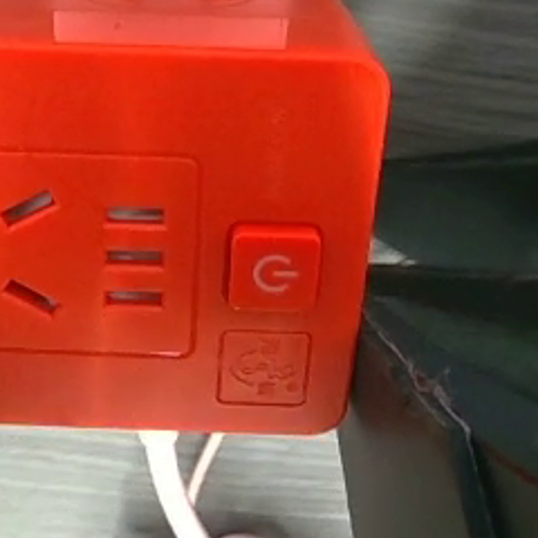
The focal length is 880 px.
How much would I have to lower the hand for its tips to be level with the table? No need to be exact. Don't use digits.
seven centimetres
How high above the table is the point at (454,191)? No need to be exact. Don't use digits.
two centimetres
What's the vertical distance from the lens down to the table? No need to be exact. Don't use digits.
twenty centimetres
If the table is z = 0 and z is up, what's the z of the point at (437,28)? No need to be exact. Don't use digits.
zero centimetres
